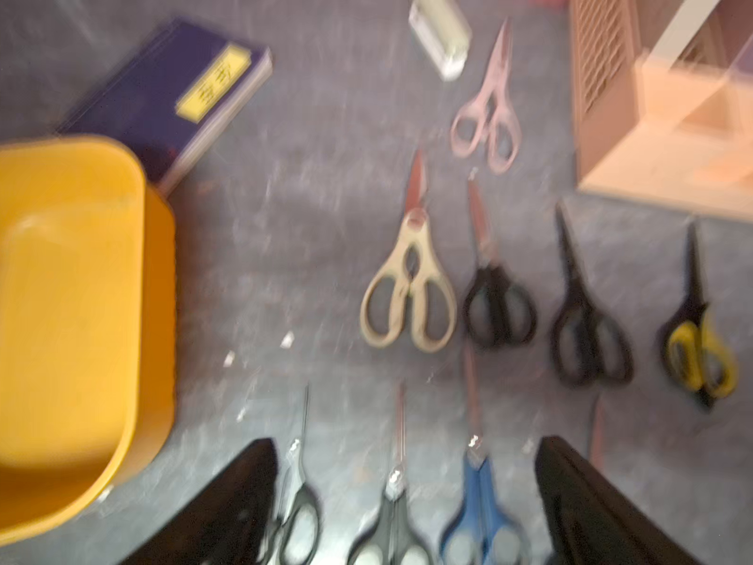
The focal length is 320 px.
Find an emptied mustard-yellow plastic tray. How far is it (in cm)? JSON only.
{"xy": [67, 228], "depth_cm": 29.1}
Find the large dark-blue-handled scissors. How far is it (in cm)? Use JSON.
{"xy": [484, 538], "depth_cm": 24.4}
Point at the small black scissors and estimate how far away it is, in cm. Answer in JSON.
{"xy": [591, 346], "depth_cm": 29.2}
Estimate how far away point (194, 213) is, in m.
0.31
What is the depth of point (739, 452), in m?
0.28
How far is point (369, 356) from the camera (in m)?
0.28
